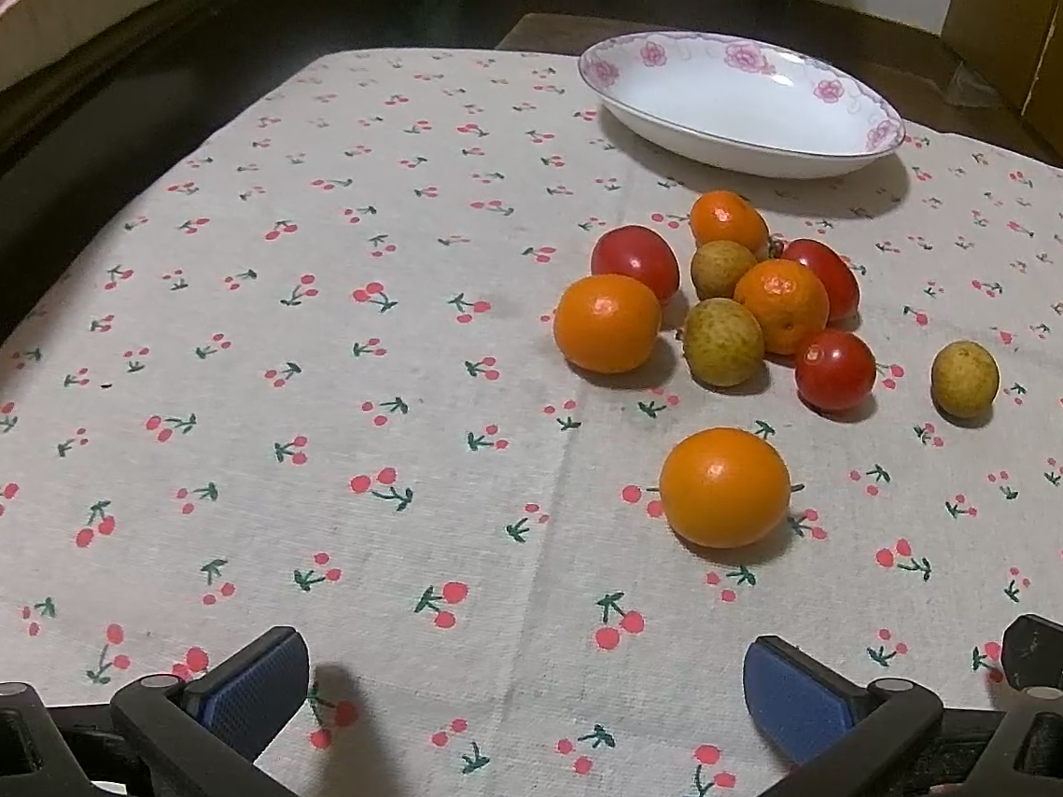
Q1. Distance of the white floral plate at column 727, row 103 from the lens (cm)? Round it.
A1. 37 cm

Q2. teleop here, will the orange at column 721, row 486 fit between the pads at 7 cm open? Yes or no?
A2. yes

Q3. What's the camera's distance to the cherry-print cloth at column 297, row 394 (cm)? Round it.
A3. 22 cm

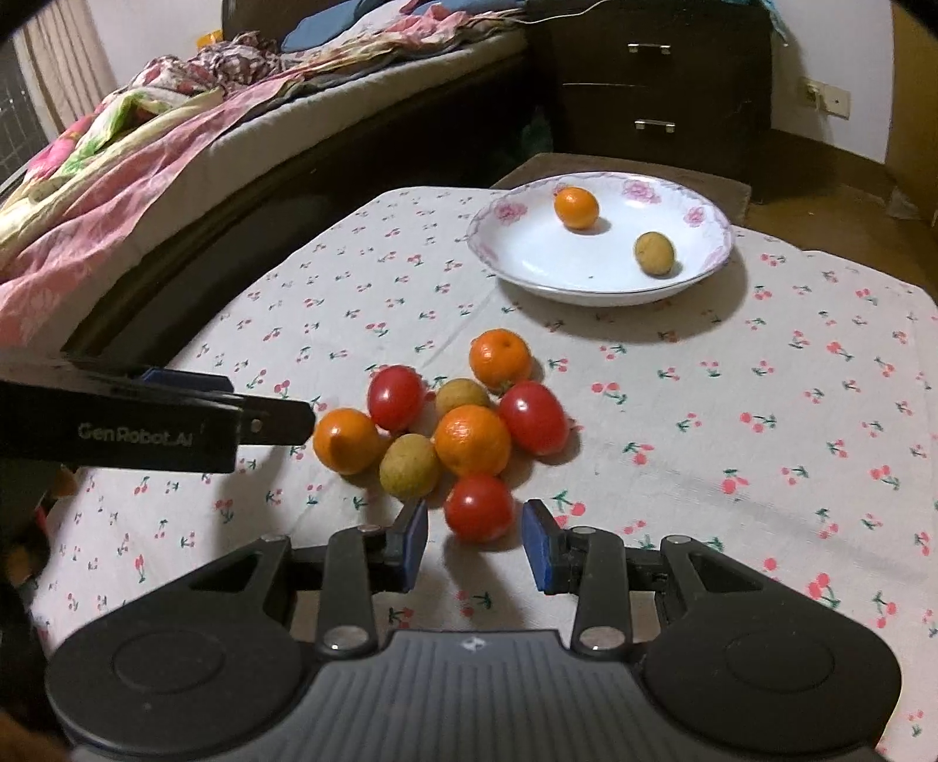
Q4. Distance of the white flowered plate at column 591, row 268 from the lens (cm)? Round it.
A4. 28 cm

Q5. teleop here, will the red tomato at column 532, row 414 fit between the pads at 6 cm open? Yes or no?
A5. yes

Q6. What's the camera's distance to the red tomato at column 532, row 414 (cm)? Round it.
A6. 19 cm

